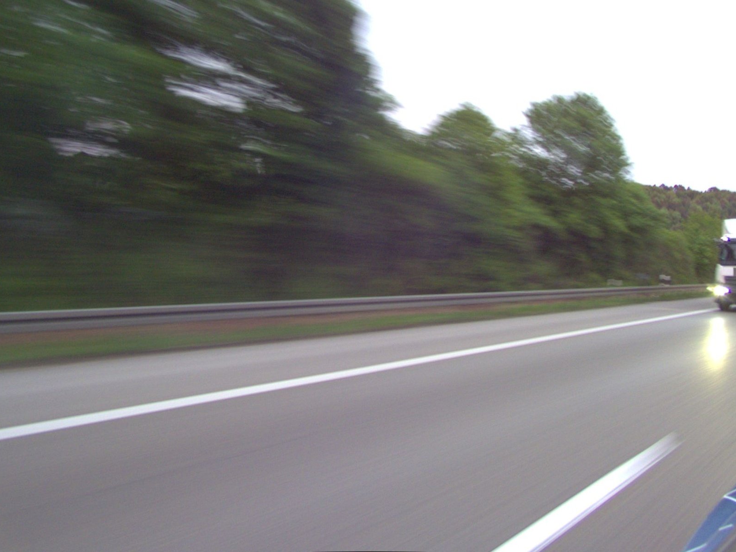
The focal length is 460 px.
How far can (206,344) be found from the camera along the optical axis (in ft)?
28.4

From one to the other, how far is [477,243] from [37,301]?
16.8 meters

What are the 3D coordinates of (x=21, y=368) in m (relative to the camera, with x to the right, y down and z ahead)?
(-4.98, 1.28, 6.63)

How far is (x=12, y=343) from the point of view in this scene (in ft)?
30.0

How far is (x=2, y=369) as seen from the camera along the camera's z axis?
6527 mm

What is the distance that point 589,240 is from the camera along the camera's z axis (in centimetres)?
2808

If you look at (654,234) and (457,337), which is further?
(654,234)

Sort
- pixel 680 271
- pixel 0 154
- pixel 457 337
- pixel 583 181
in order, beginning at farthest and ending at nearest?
pixel 680 271 > pixel 583 181 > pixel 0 154 > pixel 457 337

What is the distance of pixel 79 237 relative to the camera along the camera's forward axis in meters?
10.9

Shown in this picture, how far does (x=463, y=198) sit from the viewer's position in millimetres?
19896

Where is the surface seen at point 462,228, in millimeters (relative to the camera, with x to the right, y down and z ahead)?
(4099, -1974, 19616)

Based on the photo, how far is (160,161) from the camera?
1460cm

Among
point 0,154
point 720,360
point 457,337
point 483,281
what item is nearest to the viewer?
point 720,360

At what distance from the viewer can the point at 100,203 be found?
1315 cm

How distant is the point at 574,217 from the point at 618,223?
464cm

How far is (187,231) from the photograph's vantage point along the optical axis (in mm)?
12942

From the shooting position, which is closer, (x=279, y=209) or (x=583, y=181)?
(x=279, y=209)

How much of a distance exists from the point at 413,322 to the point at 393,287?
16.5 ft

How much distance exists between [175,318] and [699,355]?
946 centimetres

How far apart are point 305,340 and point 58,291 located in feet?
20.8

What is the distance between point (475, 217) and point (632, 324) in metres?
9.04

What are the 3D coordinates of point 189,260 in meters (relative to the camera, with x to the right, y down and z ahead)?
(-4.85, -0.40, 12.45)

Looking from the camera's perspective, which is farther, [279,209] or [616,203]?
[616,203]
